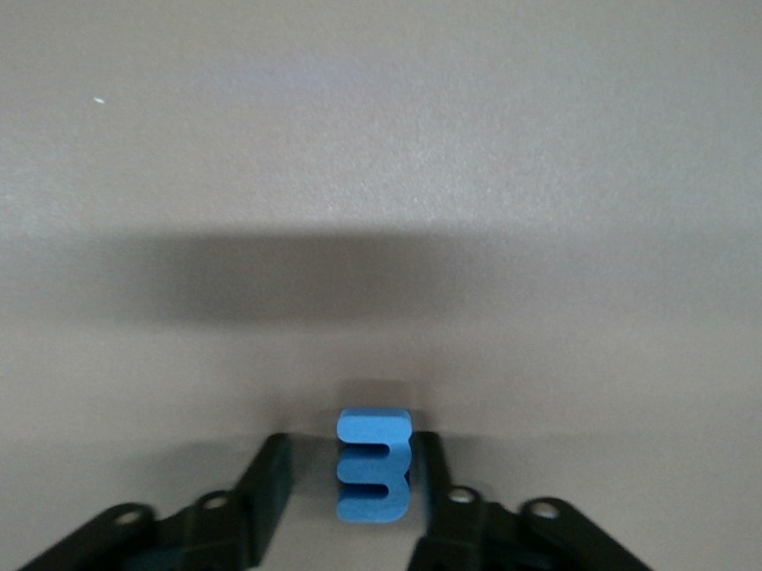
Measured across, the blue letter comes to 2 cm.
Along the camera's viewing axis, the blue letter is 14 cm out.
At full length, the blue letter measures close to 4 cm.
